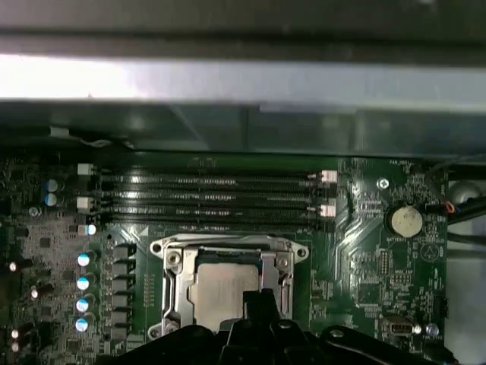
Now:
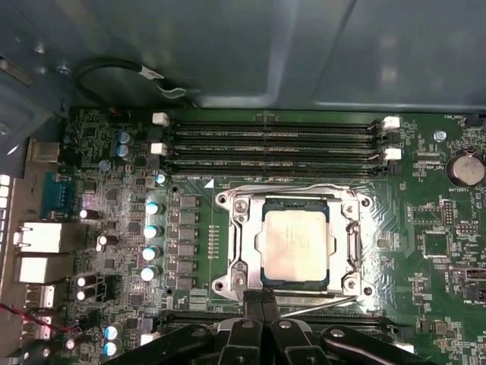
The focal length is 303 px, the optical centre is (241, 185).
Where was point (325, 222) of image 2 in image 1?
[257, 275]
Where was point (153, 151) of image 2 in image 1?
[78, 206]
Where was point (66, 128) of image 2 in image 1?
out of view
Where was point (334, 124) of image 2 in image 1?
[273, 171]
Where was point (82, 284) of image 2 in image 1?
[16, 336]
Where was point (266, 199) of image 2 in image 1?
[200, 250]
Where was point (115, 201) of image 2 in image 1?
[48, 249]
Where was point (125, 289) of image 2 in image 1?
[63, 335]
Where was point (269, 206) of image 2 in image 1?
[204, 257]
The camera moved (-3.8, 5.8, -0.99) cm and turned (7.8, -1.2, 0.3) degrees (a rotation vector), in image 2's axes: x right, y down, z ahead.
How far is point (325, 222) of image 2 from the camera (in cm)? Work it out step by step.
Same point in image 1: (257, 275)
Lens distortion: small
Without the rotation = (257, 275) rotated by (-7.8, 1.2, -0.3) degrees = (265, 322)
Parallax in y = 322 - 222 = 100 px
Pixels from centre = 322 - 185 = 137 px
Depth = (focal length · move down - pixels from centre · move ahead) / parallax = (303 · 5.8 - 137 · (-0.99)) / 100 = (1757.4 - (-135.63)) / 100 = 1893.03 / 100 = 18.9 cm
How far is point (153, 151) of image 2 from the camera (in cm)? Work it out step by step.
Same point in image 1: (78, 206)
Lens distortion: small
Without the rotation = (78, 206) rotated by (-7.8, 1.2, -0.3) degrees = (83, 248)
Parallax in y = 248 - 151 = 97 px
Pixels from centre = 248 - 185 = 63 px
Depth = (focal length · move down - pixels from centre · move ahead) / parallax = (303 · 5.8 - 63 · (-0.99)) / 97 = (1757.4 - (-62.37)) / 97 = 1819.77 / 97 = 18.8 cm
